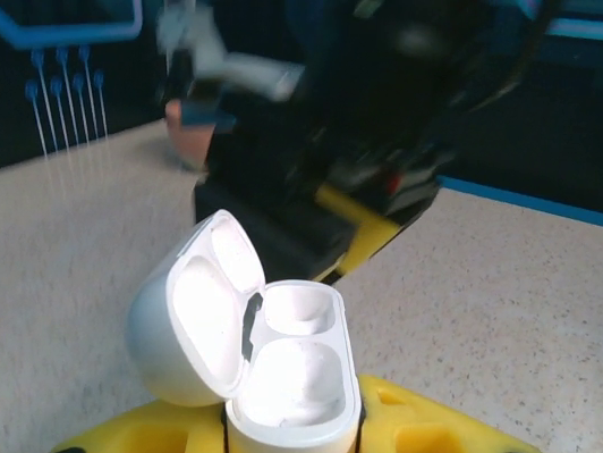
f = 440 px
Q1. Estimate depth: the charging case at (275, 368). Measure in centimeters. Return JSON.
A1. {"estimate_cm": 7.5}

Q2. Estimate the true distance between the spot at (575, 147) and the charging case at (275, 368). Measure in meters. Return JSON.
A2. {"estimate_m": 0.646}

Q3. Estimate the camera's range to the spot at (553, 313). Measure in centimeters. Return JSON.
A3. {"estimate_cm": 38.0}

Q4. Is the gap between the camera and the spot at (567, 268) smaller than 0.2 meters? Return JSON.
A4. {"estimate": false}

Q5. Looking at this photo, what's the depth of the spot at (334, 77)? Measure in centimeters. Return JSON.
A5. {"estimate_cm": 15.7}

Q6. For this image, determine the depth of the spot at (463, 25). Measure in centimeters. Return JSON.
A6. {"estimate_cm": 14.8}

